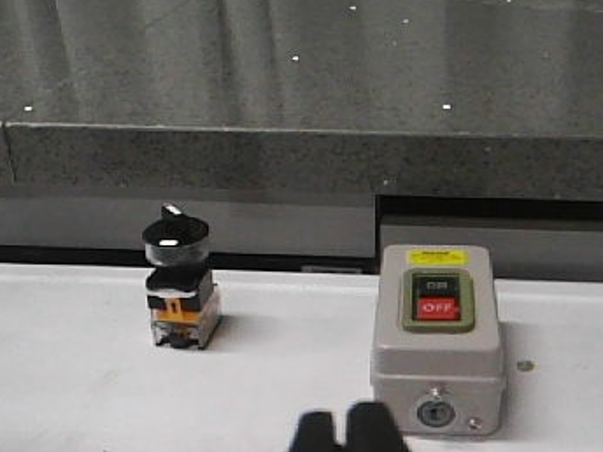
The distance from the camera to the point at (554, 214) is 51.0 cm.
The point at (174, 225) and the point at (505, 256) sit about 20.6 cm from each other.
A string stretched from the point at (565, 235) to the point at (554, 214) would measure 1.4 cm.
The distance between the lens and the point at (4, 88) is 59.4 cm.
